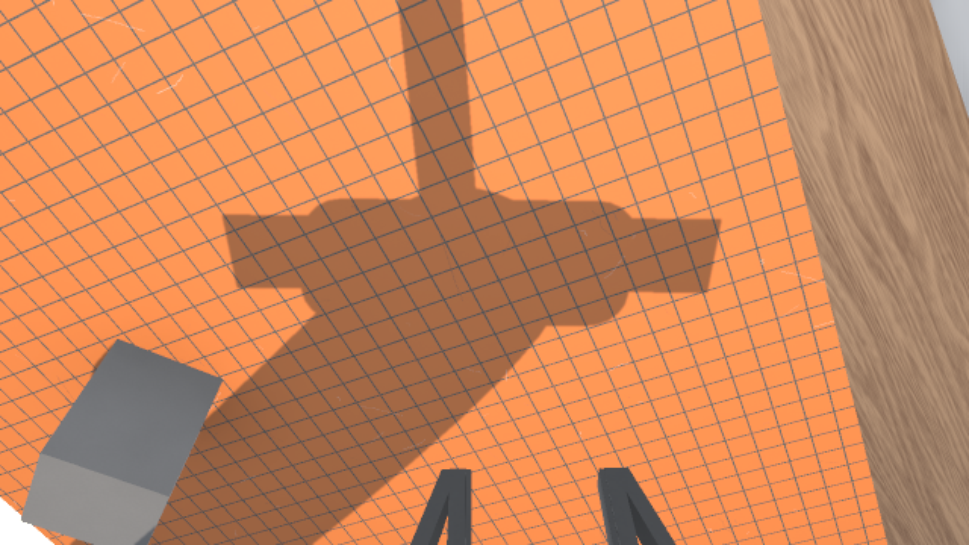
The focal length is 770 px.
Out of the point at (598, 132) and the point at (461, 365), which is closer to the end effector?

the point at (598, 132)

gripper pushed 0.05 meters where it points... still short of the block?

yes

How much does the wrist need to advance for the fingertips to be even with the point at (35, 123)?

0.135 meters

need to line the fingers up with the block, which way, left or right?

left

